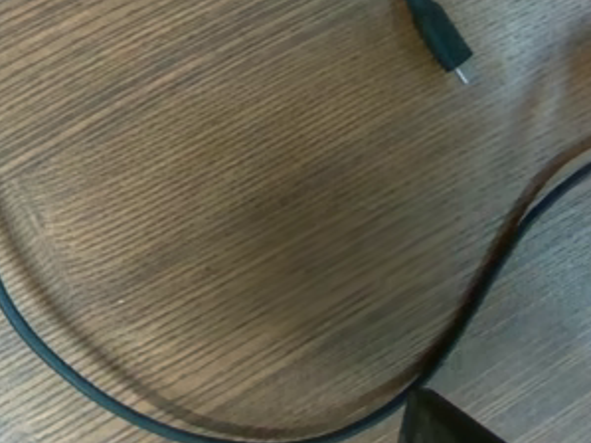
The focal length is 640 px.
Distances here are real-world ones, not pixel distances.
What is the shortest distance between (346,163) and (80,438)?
0.132 metres

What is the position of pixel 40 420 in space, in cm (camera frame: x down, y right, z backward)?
(6.6, -8.4, -20.5)

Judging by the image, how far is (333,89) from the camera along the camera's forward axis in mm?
229

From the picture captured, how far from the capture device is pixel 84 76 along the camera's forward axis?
0.197m

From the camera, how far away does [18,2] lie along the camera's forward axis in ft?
0.613

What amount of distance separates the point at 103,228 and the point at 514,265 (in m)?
0.160

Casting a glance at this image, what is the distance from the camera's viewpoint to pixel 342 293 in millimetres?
240

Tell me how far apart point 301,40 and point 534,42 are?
96 millimetres

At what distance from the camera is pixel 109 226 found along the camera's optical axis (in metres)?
0.206

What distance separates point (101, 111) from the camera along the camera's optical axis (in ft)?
0.657

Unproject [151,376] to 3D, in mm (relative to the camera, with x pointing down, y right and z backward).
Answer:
(53, -50, -217)

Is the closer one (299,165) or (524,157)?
(299,165)

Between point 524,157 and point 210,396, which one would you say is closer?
point 210,396

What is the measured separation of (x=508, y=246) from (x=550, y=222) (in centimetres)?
2.2

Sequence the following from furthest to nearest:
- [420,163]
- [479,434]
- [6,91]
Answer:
[420,163] → [6,91] → [479,434]

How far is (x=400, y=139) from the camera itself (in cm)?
24.1

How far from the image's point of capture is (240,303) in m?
0.226

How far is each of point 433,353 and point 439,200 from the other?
0.192 ft

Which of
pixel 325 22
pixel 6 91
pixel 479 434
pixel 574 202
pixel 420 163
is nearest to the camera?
pixel 479 434

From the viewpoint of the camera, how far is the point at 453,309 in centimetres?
25.8

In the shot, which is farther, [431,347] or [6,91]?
[431,347]

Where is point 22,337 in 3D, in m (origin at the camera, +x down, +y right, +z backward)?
(0.037, -0.087, -0.196)

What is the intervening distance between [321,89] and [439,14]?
0.050 metres
